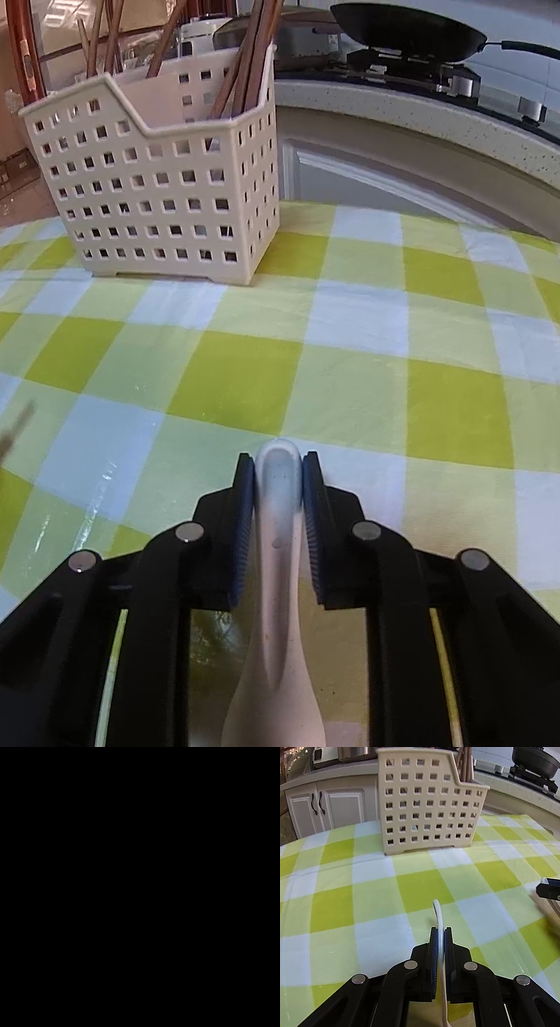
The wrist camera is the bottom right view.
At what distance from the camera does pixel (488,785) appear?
Roughly 397 millimeters.

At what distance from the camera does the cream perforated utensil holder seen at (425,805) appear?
Roughly 190 millimeters.

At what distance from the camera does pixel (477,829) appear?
Roughly 307 millimeters.

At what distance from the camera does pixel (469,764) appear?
Roughly 199 millimeters.

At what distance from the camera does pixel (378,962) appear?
Roughly 135 millimeters.

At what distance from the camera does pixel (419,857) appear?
Roughly 234 millimeters.

